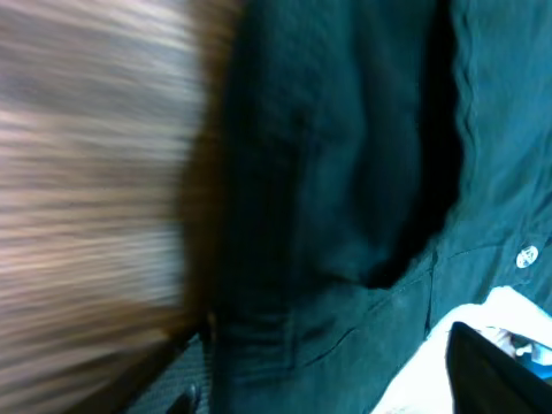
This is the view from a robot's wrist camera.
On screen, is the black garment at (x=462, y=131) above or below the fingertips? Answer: Above
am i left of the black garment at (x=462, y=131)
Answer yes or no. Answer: Yes
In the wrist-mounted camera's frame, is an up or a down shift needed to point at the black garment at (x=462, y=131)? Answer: Up
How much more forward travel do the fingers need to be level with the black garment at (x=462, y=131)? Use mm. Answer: About 69 millimeters
